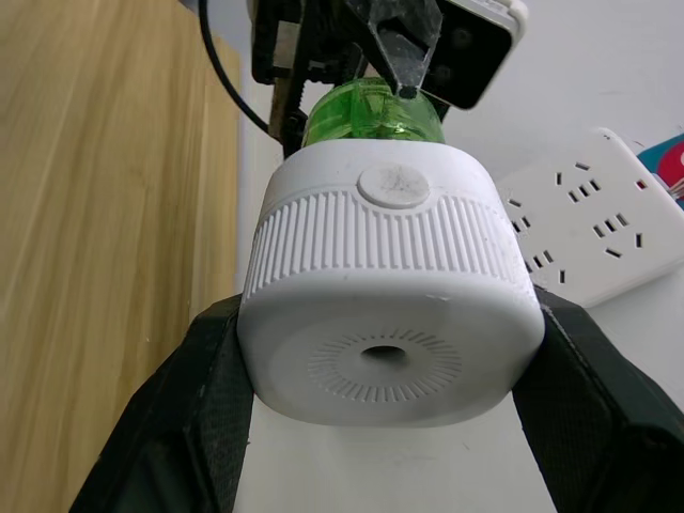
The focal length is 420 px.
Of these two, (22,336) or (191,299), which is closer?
(22,336)

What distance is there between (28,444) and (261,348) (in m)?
0.260

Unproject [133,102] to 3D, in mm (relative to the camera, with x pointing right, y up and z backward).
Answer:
(-216, 159, -435)

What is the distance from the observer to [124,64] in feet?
1.458

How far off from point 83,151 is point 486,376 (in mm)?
391

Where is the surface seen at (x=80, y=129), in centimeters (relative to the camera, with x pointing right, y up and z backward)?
(-22.8, 10.9, -36.6)

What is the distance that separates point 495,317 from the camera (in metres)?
0.069

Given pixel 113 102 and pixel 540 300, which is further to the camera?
pixel 113 102

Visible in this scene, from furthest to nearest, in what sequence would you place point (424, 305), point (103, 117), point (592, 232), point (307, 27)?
point (103, 117) > point (592, 232) > point (307, 27) > point (424, 305)

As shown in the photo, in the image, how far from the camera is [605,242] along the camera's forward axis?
244 mm

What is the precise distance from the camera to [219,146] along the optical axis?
21.47 inches

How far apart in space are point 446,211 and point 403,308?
2.0cm

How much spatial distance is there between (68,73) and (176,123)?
120mm

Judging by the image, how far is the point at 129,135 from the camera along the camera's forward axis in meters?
0.413

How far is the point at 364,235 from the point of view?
0.071 m

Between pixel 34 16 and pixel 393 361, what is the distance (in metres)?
0.468

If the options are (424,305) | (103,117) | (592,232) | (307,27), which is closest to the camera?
(424,305)

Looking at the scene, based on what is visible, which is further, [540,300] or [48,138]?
[48,138]

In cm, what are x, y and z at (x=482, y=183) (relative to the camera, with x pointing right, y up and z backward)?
(2.8, 1.4, -8.4)

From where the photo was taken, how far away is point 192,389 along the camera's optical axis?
63 millimetres

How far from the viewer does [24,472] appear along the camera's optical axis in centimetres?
24.3

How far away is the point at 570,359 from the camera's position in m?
0.067

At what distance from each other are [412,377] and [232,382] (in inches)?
1.40
